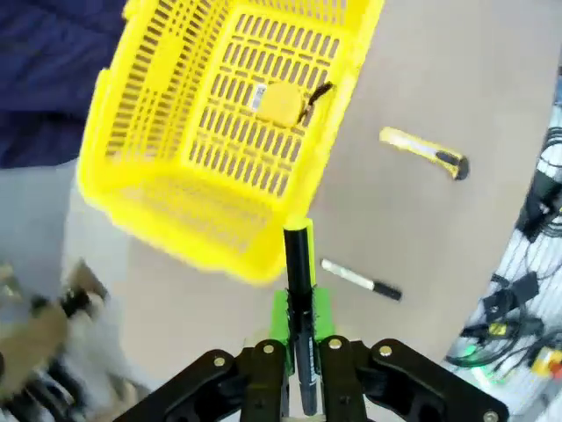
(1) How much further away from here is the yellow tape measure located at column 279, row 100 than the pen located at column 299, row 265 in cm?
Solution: 29
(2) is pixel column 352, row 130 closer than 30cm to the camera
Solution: No.
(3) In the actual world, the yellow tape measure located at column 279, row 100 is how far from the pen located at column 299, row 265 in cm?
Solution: 34
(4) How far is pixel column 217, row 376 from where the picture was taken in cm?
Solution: 9
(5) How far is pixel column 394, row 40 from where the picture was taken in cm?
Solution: 40
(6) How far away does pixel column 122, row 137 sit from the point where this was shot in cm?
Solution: 35
